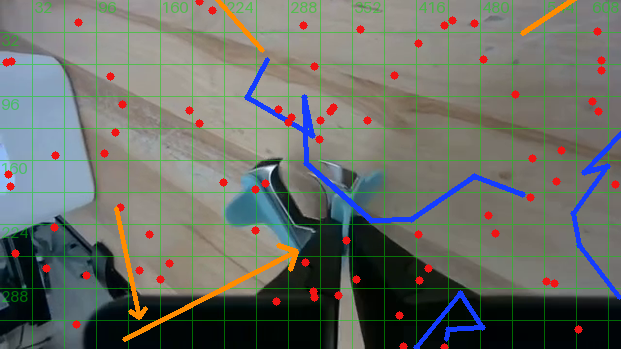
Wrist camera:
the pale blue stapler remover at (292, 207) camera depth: 12 centimetres
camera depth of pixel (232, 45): 14 centimetres
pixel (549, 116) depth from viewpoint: 8 centimetres
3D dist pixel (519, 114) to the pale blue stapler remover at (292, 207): 8 centimetres
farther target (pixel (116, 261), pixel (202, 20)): Pixel (116, 261)
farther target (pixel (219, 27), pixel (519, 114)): Pixel (219, 27)
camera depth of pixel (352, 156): 12 centimetres
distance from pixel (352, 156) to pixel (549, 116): 6 centimetres
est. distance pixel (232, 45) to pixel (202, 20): 2 centimetres
